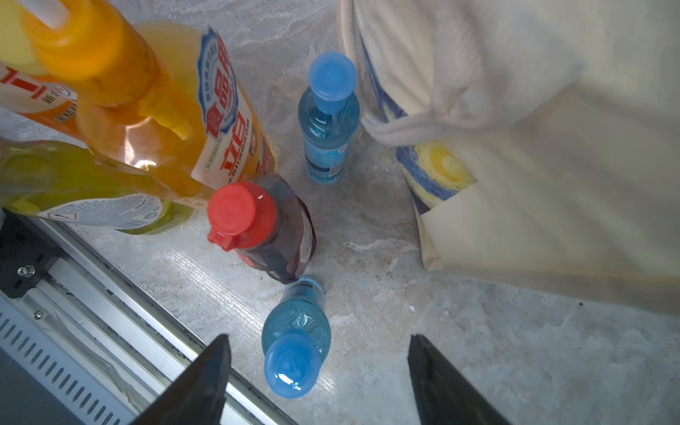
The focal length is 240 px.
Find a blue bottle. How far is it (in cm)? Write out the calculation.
Location: (295, 324)
Edge pixels: (261, 340), (330, 334)
Apparent size = √((330 − 261)² + (340 − 334)²) = 69 px
Actual size ≈ 4.7 cm
Depth = focal length × actual size / apparent size = 240 × 4.7 / 69 = 16.3 cm
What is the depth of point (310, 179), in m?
0.316
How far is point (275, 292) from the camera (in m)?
0.299
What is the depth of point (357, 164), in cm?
32.2
